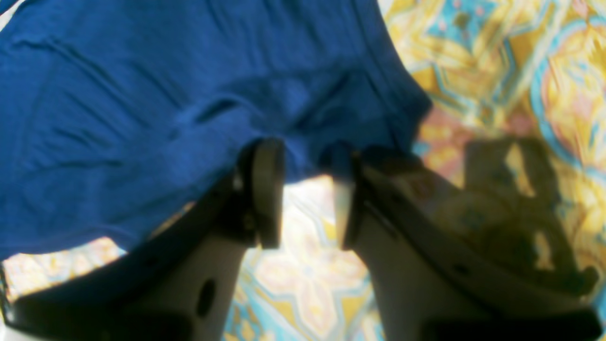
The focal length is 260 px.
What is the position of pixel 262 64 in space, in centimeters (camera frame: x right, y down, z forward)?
(-3.1, -7.9, 19.1)

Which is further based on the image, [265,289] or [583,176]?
[265,289]

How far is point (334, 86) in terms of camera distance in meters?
0.167

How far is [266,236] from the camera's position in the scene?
9.5cm

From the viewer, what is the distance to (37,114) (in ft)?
0.989

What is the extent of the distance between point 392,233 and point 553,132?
125mm

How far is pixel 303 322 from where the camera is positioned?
0.594ft

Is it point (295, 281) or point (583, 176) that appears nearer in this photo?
point (583, 176)

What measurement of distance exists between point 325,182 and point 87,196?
0.199 meters

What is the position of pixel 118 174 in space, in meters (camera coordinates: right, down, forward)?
(-0.146, 0.003, 0.204)

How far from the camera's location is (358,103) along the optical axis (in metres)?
0.163

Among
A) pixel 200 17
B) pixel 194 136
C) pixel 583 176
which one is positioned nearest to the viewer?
pixel 583 176

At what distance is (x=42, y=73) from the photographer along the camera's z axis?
11.74 inches

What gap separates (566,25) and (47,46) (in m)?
0.466

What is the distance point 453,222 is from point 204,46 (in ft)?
0.724

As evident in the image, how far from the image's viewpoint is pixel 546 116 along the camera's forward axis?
13.2 cm

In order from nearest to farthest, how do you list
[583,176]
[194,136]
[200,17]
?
[583,176] < [194,136] < [200,17]

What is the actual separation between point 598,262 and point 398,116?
122 mm

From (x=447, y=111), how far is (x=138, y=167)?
215 millimetres

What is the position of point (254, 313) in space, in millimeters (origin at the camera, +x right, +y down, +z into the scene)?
(-37, 107, 195)

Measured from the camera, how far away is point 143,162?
19.5 centimetres

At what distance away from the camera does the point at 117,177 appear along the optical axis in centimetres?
20.5
